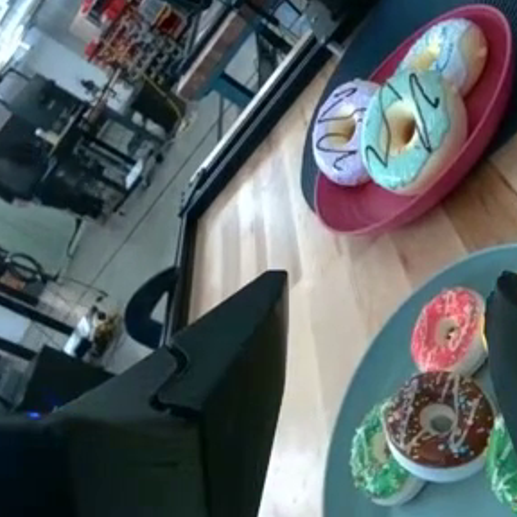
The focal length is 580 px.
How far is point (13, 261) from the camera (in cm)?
446.4
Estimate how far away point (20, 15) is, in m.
4.491
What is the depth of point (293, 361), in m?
0.430
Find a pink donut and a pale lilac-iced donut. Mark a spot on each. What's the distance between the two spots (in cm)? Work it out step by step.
Pink donut: at (449, 349), depth ≈ 28.2 cm
Pale lilac-iced donut: at (336, 126), depth ≈ 47.7 cm
Offset in the image plane ≈ 14.5 cm
Depth offset = 47.7 - 28.2 = 19.5 cm
Distance = √(offset in the image plane² + depth offset²) = √(14.5² + 19.5²) = 24.3 cm
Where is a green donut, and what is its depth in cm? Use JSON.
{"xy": [505, 474], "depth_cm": 22.1}
